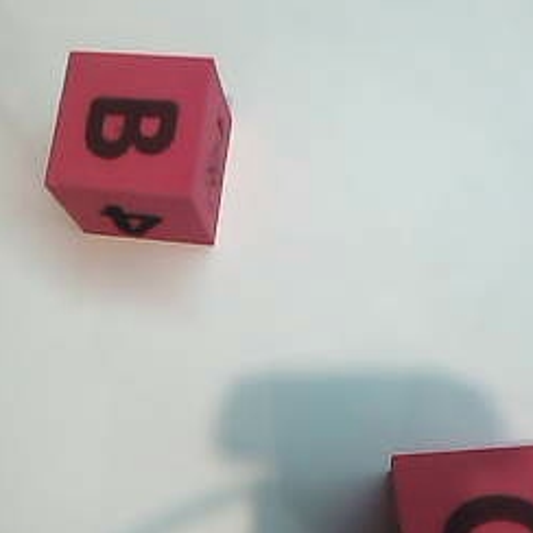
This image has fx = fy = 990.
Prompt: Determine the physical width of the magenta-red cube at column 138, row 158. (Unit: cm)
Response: ~6.2 cm

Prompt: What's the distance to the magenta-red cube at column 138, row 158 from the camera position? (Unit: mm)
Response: ~325 mm

